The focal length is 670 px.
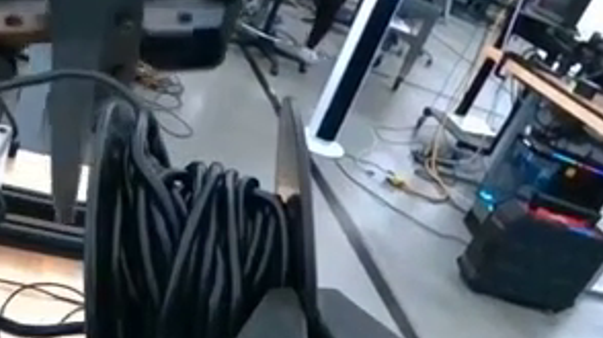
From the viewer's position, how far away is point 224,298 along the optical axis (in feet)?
0.37

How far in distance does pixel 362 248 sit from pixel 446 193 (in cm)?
109.9

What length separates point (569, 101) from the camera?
10.080ft

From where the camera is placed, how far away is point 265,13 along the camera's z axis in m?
4.35

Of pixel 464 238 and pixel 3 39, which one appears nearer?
pixel 3 39

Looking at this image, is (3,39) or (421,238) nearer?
(3,39)

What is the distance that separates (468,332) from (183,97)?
5.923ft

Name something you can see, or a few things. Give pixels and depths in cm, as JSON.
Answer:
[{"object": "thick coil", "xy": [183, 265], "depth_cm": 11.1}]

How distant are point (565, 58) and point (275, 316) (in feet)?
12.20

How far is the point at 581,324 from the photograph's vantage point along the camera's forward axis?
286.0 cm

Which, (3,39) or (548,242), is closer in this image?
(3,39)

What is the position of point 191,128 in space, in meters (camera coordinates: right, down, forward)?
(-0.518, -0.190, 3.073)

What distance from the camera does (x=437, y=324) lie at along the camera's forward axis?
2392 millimetres

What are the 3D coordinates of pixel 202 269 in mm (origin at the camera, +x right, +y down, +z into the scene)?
(-17, 17, 113)

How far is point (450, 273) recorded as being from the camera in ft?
9.22

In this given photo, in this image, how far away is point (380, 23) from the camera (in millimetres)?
3349

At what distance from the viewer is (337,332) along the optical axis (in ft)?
0.28

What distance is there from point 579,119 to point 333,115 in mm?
1175
